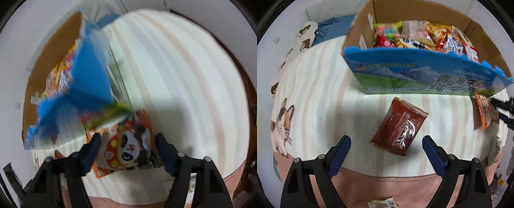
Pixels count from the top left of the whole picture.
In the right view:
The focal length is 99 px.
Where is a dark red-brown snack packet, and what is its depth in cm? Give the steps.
Position in the image: (400, 128)
Opposite edges: (386, 151), (411, 104)
Size in the image = √((411 - 386)² + (151 - 104)²) = 53 px
Actual size ≈ 8.8 cm
Distance = focal length · actual size / size in the image = 99 · 8.8 / 53 = 16.4 cm
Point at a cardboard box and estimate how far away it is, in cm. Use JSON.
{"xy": [418, 69], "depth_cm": 9.8}
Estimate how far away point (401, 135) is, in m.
0.15
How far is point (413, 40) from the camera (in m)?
0.14
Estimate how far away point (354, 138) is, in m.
0.15
